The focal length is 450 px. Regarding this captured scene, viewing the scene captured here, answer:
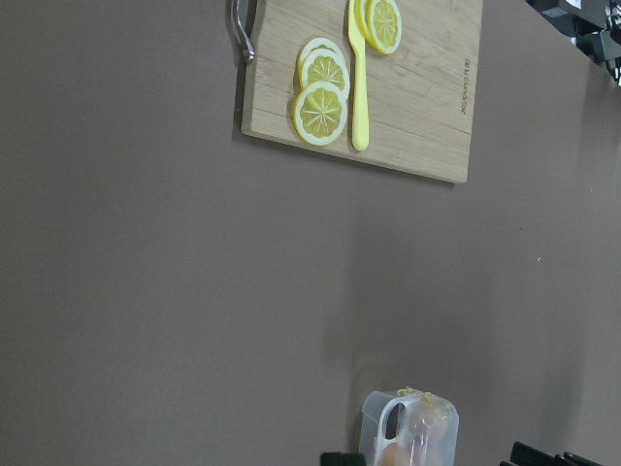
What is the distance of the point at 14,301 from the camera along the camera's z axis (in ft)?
0.98

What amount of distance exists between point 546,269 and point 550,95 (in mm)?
297

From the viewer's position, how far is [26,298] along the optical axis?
0.30 m

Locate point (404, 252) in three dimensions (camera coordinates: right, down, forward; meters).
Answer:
(0.113, 0.021, 0.548)

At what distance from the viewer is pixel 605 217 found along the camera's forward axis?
0.95 m

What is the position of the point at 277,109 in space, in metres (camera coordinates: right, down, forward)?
(-0.030, -0.112, 0.400)

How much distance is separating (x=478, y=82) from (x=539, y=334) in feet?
1.48

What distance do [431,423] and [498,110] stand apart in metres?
0.45

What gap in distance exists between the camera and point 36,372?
31.0cm

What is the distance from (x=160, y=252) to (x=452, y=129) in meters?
0.39

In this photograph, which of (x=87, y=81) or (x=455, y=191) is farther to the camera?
(x=455, y=191)

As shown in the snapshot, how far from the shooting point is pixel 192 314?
380 mm

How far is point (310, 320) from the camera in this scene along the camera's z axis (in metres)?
0.46

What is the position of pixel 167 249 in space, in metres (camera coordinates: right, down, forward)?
(-0.115, 0.011, 0.363)

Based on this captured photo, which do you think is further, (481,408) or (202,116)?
(481,408)

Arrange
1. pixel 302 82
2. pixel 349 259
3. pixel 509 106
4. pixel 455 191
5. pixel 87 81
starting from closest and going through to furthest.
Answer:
pixel 87 81
pixel 302 82
pixel 349 259
pixel 455 191
pixel 509 106

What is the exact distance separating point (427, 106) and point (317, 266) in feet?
0.77

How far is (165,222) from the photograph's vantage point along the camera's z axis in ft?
1.18

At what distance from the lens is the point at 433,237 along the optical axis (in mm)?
582

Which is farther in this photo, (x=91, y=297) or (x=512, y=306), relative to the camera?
(x=512, y=306)

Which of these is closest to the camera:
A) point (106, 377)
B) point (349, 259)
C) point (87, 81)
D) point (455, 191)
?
point (87, 81)

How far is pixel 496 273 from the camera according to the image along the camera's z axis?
27.00 inches

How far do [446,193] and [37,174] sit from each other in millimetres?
465
